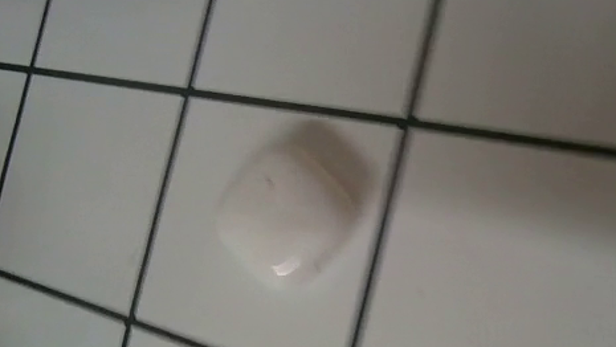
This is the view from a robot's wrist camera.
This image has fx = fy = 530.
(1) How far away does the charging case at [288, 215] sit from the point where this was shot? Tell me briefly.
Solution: Close to 0.185 m.
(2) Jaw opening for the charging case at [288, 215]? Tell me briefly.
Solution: I'd put it at 0.045 m.
